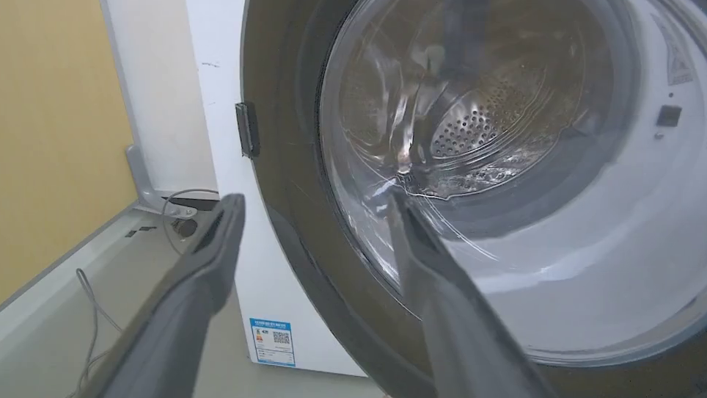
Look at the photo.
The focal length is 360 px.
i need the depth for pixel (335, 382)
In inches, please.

It's 24.7 in away.

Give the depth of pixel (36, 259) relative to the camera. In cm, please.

Pixel (36, 259) sits about 74.2 cm away.

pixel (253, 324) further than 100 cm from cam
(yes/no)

No.

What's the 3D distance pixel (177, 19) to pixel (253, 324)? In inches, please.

Estimated: 30.2 in.

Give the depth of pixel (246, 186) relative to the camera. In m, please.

Roughly 0.440 m.

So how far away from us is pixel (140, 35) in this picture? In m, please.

About 0.870 m.

